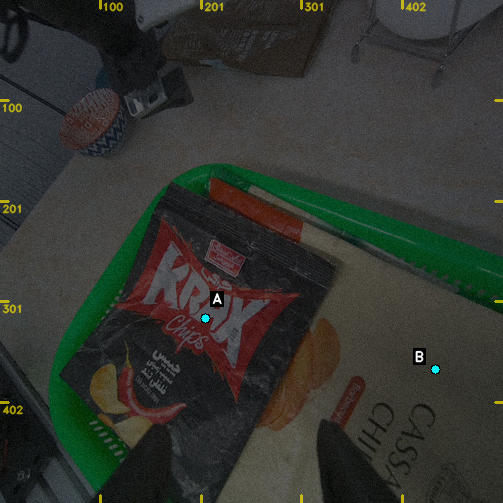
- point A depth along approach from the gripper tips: 11.9 centimetres.
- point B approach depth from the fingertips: 6.0 centimetres.
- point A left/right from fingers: Left: 3.2 centimetres.
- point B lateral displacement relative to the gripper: Right: 11.0 centimetres.
